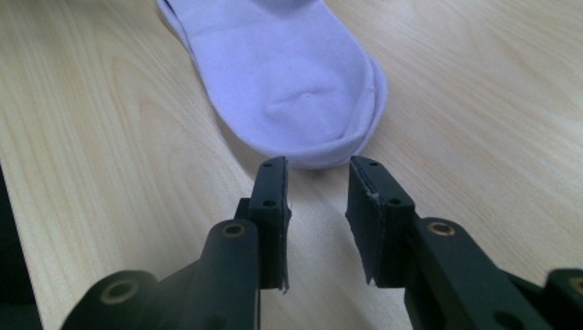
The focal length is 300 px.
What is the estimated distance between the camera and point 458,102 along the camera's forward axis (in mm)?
153

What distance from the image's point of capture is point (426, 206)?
0.127 metres

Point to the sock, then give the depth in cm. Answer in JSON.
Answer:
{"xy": [290, 81], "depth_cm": 15.0}

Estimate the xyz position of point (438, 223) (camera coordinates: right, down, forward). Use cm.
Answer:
(3.3, 1.3, 6.7)

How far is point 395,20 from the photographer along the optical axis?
18.6 cm

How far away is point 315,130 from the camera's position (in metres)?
0.115

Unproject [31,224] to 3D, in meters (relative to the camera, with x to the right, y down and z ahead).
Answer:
(-0.113, 0.026, 0.130)

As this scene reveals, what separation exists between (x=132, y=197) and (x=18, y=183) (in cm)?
5.7

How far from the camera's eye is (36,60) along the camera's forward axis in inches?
7.13

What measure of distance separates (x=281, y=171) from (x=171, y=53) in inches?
5.28

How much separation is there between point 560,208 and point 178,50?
0.206 metres

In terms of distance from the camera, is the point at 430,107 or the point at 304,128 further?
the point at 430,107

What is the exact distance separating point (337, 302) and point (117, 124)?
5.33 inches

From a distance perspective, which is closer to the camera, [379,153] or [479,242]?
[479,242]

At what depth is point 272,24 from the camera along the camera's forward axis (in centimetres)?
17.4

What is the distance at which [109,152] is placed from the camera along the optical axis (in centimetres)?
14.6

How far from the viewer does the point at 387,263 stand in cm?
7.1
